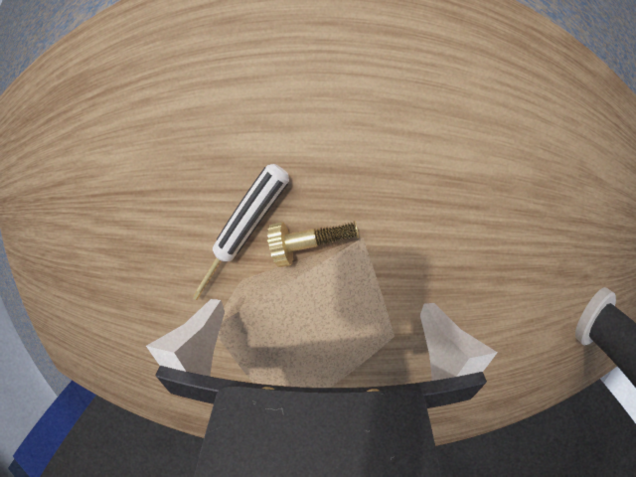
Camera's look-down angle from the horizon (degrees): 72
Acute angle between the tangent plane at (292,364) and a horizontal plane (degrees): 32
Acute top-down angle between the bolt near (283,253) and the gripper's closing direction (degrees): 13
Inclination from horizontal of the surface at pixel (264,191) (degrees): 7
